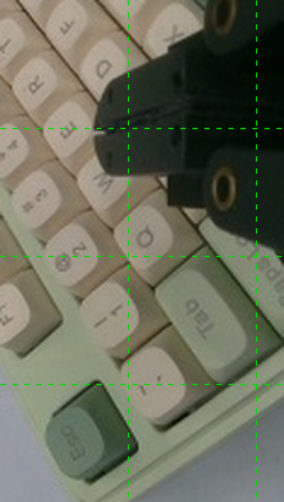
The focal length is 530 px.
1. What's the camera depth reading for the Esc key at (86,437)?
In this image, the depth of the Esc key at (86,437) is roughly 5.3 inches.
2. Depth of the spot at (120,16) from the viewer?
The distance between the lens and the spot at (120,16) is 5.3 inches.
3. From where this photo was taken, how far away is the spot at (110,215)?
The image puts the spot at (110,215) at a depth of 5.4 inches.
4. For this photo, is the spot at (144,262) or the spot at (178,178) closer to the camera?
Looking at the spot at (144,262) and the spot at (178,178), the camera sits closer to the spot at (178,178).
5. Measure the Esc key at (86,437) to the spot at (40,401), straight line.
The distance separating the Esc key at (86,437) and the spot at (40,401) is roughly 0.9 inches.
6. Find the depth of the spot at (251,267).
The camera is separated from the spot at (251,267) by 4.7 inches.
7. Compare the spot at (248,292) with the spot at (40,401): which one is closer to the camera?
Of the two, the spot at (248,292) and the spot at (40,401), the one nearest the camera is the spot at (248,292).
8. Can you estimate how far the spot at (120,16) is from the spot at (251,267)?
distance from the spot at (251,267) to the spot at (120,16) is roughly 2.9 inches
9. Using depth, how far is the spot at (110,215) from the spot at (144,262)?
The real-world distance between the spot at (110,215) and the spot at (144,262) is approximately 0.6 inches.
